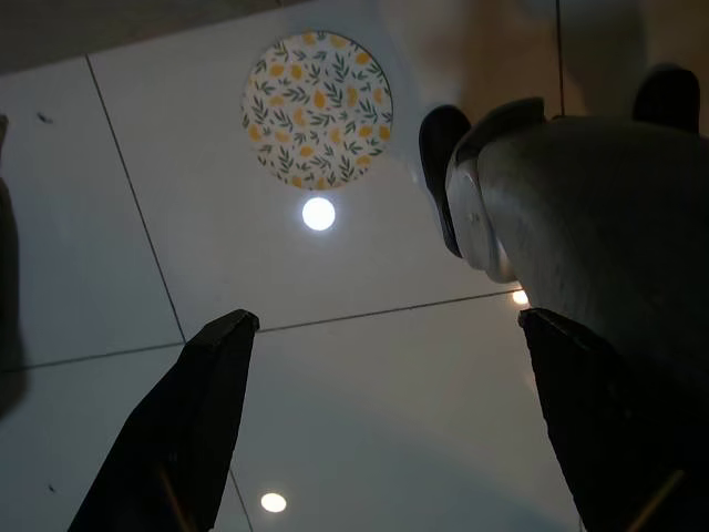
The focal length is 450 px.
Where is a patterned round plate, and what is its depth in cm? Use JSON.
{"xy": [319, 110], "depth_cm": 59.0}
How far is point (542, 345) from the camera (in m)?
0.102
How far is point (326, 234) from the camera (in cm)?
64.1
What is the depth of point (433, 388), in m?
0.712
